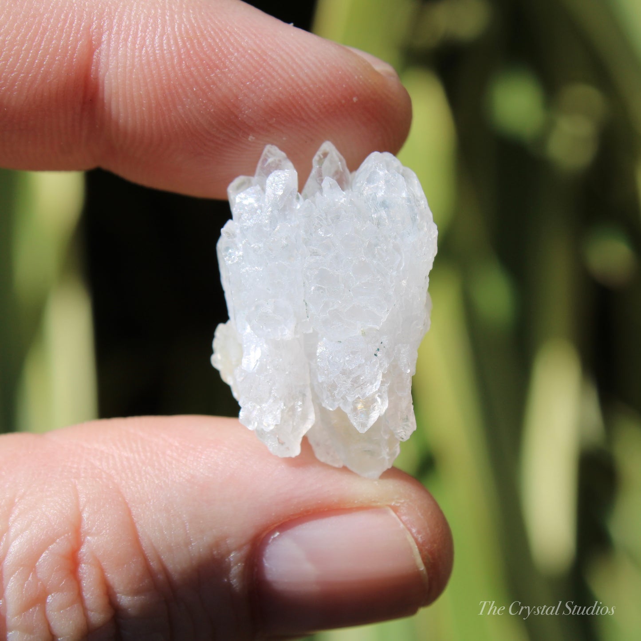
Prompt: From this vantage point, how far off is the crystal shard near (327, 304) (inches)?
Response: Roughly 3.2 in.

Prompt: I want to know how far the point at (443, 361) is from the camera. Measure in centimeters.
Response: Roughly 11.9 cm.

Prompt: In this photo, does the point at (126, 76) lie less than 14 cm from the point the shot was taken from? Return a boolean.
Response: True

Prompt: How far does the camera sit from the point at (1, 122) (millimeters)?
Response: Roughly 90 mm.

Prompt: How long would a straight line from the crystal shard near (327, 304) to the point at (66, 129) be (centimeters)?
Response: Roughly 3.3 cm.

